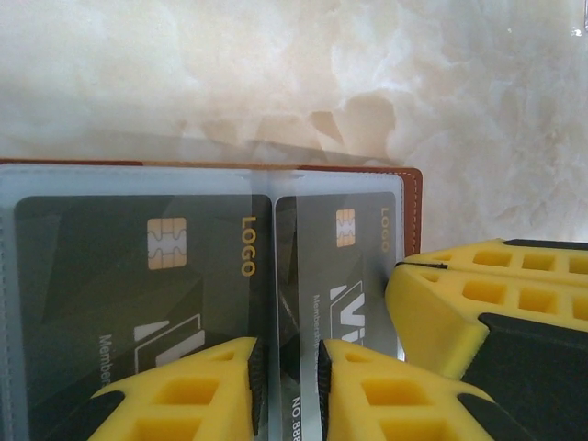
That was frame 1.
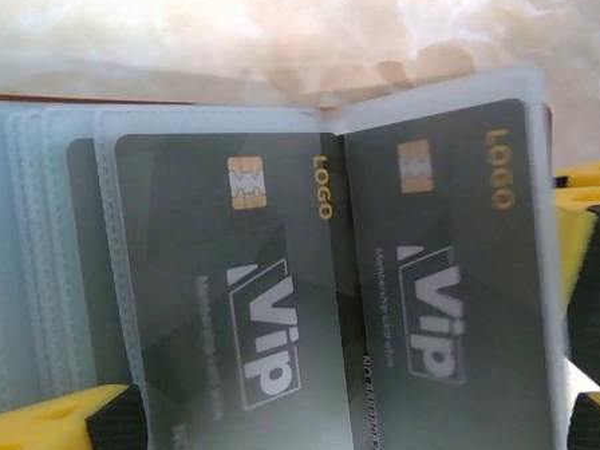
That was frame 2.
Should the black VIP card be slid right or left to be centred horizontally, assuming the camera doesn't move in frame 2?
Left.
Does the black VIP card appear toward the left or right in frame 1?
Left.
